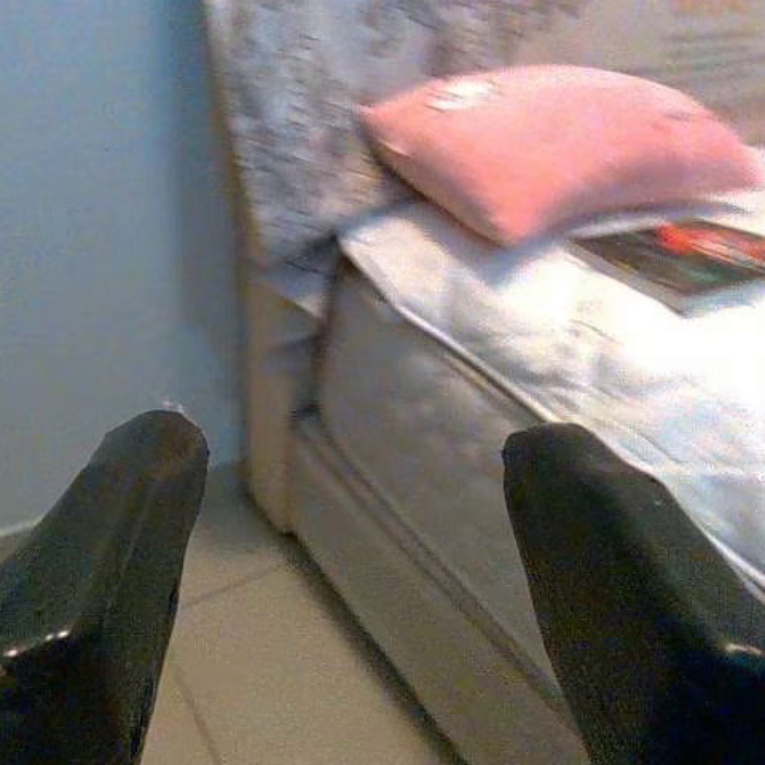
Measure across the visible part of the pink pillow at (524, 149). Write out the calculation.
Actual size ≈ 33.4 cm
Opposite edges: (406, 177), (704, 107)
Size in the image = √((704 − 406)² + (177 − 107)²) = 306 px
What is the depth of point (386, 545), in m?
0.808
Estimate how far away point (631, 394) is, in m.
0.501
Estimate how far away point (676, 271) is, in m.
0.599
